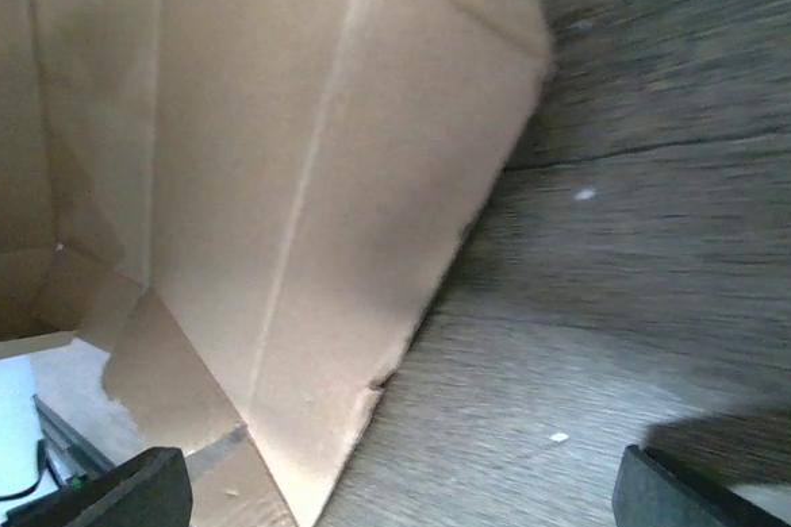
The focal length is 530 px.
Query: How far do the arm's fingertips sit from the paper box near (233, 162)?
Result: That's about 119 millimeters.
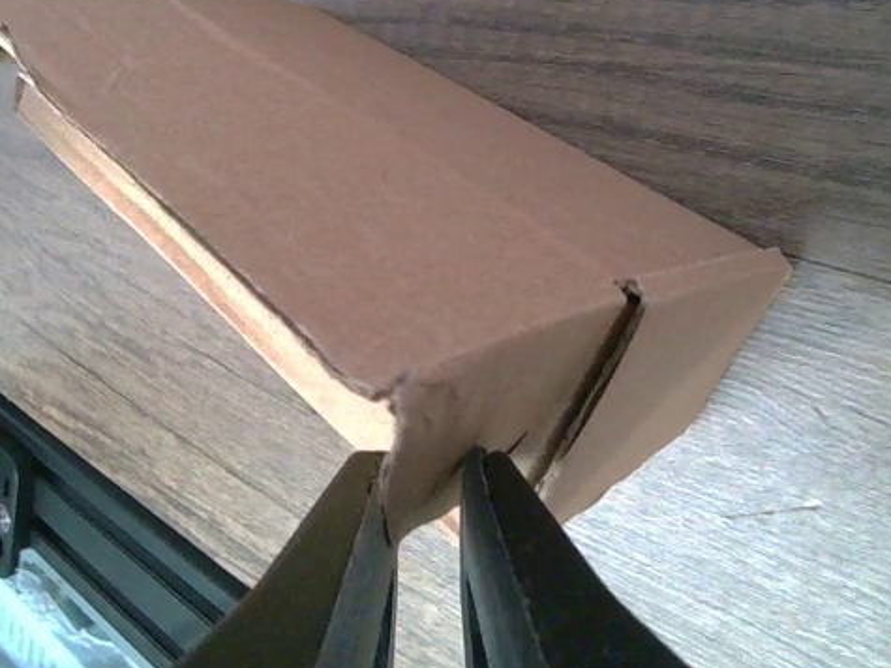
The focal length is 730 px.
Query: How far do the arm's fingertips sit from the paper box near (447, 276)?
Result: That's about 28 millimeters.
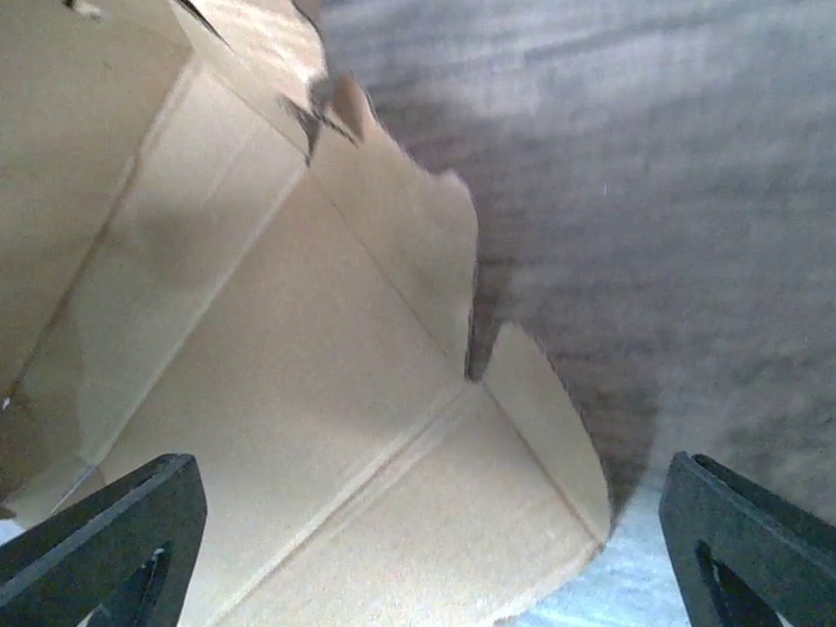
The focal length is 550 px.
Query: How far do the arm's fingertips sit from the paper box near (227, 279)?
Result: That's about 128 millimeters.
